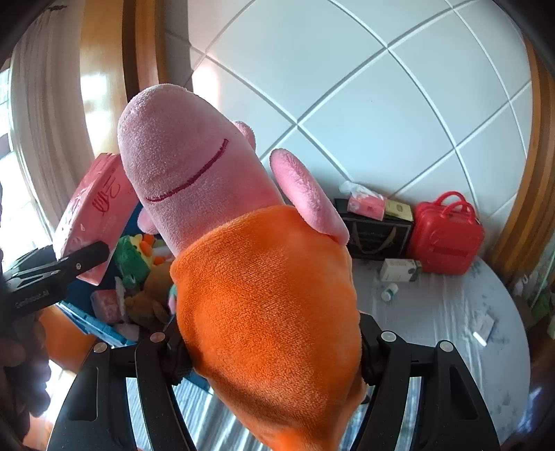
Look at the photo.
**If you stretched a string from point (155, 322) straight to point (433, 121), how long would it be? Report lengths in millimetres. Leave out the unit.**
1010

**If you stretched a string from point (441, 182) straight to point (130, 122), how long would it be? Report lengths in millimetres. Leave out the unit.**
902

**If you stretched a string from point (278, 282) straight to point (186, 201), how long would it be? Report lengths in millimetres. Leave out the unit.**
49

